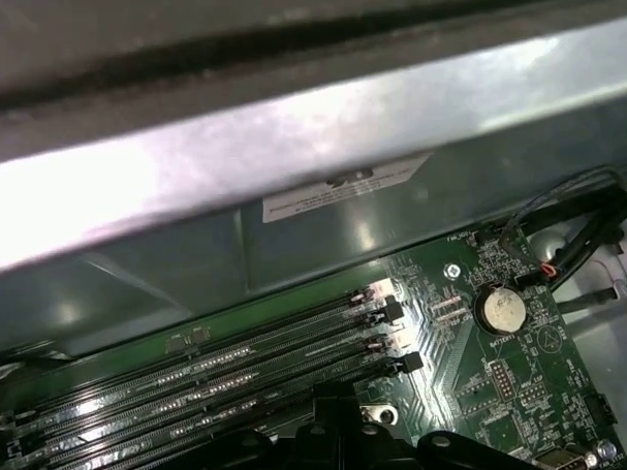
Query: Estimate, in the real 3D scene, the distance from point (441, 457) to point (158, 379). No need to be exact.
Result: About 0.11 m
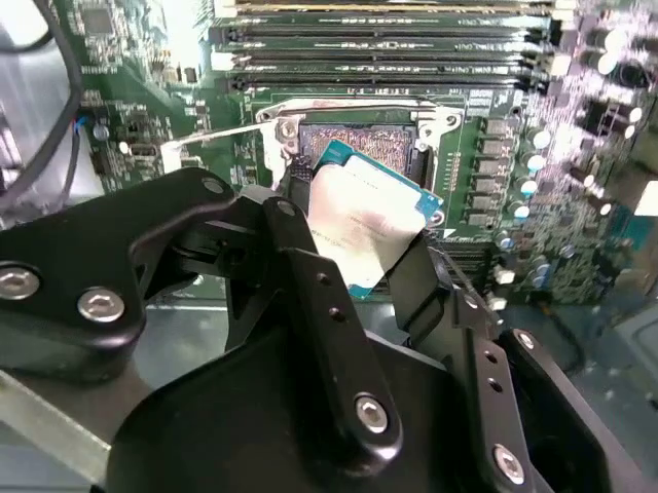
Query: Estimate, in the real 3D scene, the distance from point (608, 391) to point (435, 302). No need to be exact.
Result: About 0.15 m
